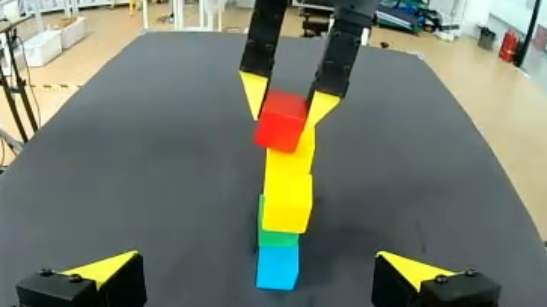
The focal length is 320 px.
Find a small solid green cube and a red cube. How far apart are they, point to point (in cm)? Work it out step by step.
Small solid green cube: pixel (268, 238), depth: about 23.0 cm
Red cube: pixel (282, 118), depth: about 22.0 cm
Offset in the image plane: about 8.9 cm
Depth offset = 23.0 - 22.0 = 1.0 cm
Straight-line distance = sqrt(offset in the image plane^2 + depth offset^2) = sqrt(8.9^2 + 1.0^2) = 9.0 cm
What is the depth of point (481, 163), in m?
0.39
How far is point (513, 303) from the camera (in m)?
0.21
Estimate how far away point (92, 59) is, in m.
2.43
